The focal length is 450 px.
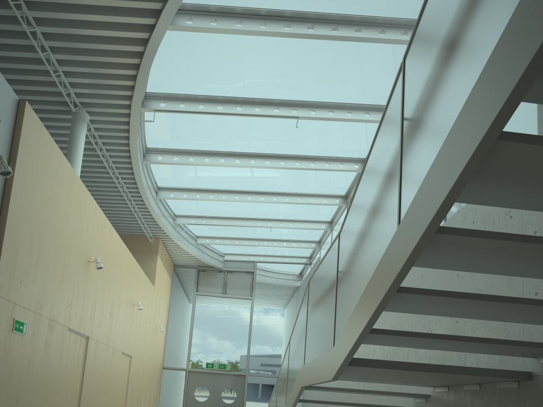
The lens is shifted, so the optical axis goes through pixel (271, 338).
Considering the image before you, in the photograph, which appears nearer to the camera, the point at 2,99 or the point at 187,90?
the point at 2,99

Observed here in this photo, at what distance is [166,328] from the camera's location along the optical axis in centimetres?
1498

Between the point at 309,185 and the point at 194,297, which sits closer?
the point at 309,185

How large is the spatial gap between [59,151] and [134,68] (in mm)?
1483

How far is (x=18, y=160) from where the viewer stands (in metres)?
4.61

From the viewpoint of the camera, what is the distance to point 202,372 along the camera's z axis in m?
15.1

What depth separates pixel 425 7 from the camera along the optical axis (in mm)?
2205

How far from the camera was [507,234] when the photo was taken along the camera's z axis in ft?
6.79

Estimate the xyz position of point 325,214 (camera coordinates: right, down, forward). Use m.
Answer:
(1.43, -3.29, 12.01)

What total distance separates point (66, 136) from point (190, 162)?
2.26 meters

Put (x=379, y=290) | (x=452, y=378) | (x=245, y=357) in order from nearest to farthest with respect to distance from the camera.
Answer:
(x=379, y=290) < (x=452, y=378) < (x=245, y=357)

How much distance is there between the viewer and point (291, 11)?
5.51 metres

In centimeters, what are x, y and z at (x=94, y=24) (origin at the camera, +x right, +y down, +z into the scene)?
(-203, -360, 516)

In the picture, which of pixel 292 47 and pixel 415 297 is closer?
pixel 415 297

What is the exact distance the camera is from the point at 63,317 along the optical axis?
20.0ft

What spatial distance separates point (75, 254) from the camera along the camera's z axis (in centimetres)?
634

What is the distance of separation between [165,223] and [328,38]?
22.2 ft

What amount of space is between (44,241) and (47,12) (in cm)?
246

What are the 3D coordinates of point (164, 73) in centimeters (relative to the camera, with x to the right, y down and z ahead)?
(-157, -388, 661)

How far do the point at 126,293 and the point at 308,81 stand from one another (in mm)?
5286

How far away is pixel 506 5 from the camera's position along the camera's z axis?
4.82ft

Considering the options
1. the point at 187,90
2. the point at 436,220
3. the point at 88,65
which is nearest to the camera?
the point at 436,220

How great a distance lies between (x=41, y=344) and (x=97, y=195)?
5.42m
